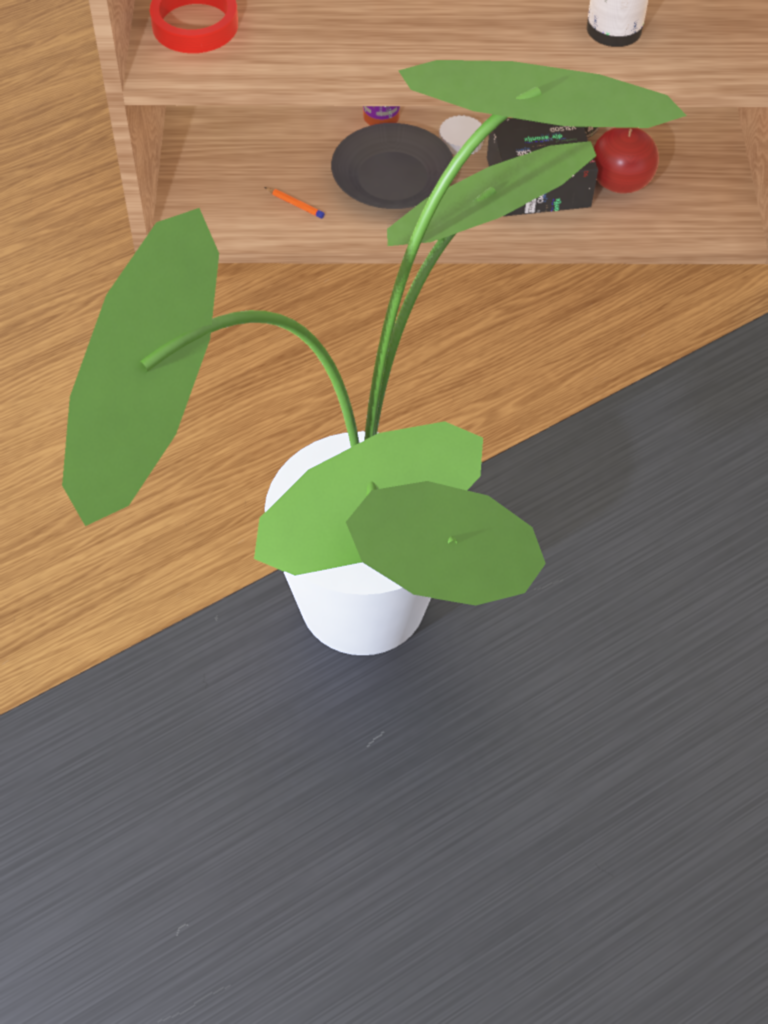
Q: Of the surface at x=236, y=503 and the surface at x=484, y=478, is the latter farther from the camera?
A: no
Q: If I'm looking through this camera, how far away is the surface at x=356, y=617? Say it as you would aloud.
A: six hundred seventeen millimetres
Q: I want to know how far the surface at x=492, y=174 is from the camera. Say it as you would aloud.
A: five hundred thirty-nine millimetres
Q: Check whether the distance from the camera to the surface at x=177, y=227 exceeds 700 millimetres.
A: no
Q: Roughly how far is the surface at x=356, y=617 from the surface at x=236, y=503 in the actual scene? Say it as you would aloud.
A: nine hundred seventy-eight millimetres
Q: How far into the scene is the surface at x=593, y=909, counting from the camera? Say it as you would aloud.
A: five hundred ninety-seven millimetres
